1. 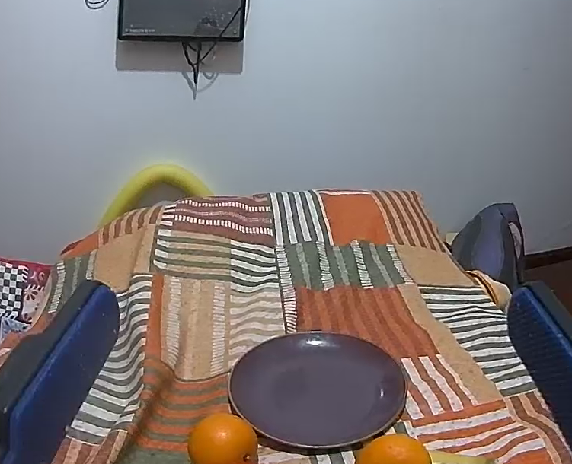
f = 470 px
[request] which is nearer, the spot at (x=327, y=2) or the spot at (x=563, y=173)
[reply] The spot at (x=327, y=2)
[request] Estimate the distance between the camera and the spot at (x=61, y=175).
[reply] ~1.45 m
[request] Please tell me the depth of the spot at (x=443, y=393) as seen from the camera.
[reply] ~0.49 m
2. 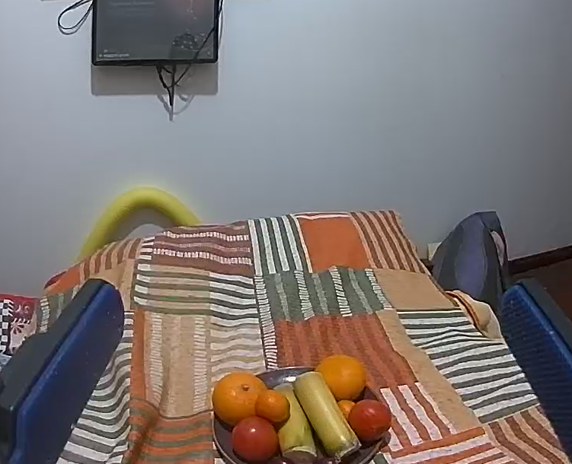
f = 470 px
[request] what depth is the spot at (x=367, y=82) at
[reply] ~1.58 m
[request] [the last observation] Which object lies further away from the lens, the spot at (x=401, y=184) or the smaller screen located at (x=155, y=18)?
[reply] The spot at (x=401, y=184)
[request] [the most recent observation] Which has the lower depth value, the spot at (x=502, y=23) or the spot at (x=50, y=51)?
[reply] The spot at (x=50, y=51)
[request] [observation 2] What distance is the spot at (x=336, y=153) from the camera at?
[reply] ~1.65 m
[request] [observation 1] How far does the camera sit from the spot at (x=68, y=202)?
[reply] ~1.49 m
